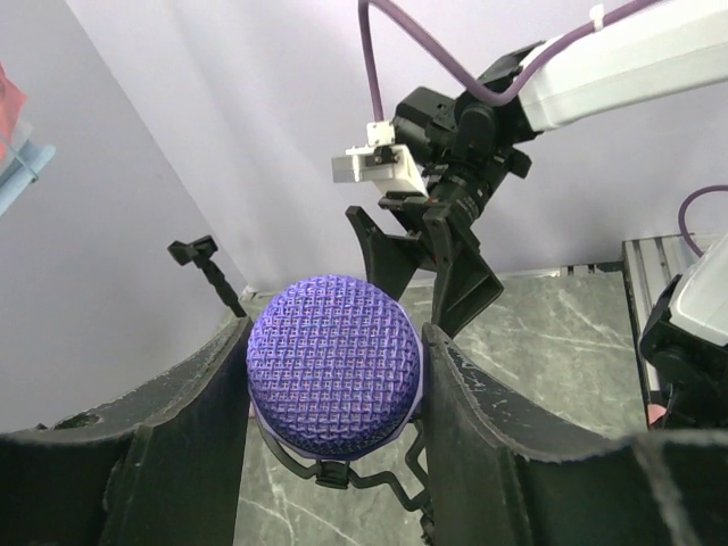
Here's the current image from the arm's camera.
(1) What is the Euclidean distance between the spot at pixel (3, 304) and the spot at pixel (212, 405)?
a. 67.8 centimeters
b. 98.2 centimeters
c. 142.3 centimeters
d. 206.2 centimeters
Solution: a.
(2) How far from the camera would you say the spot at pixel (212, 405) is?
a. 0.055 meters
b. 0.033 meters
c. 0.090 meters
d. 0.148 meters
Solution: c.
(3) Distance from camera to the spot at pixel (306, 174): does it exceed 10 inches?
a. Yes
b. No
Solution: a.
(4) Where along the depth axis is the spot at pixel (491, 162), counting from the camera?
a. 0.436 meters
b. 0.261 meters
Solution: a.
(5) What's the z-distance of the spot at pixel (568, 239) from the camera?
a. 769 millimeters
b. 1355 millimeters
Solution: a.
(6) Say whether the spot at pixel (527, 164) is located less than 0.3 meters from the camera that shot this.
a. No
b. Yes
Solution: a.
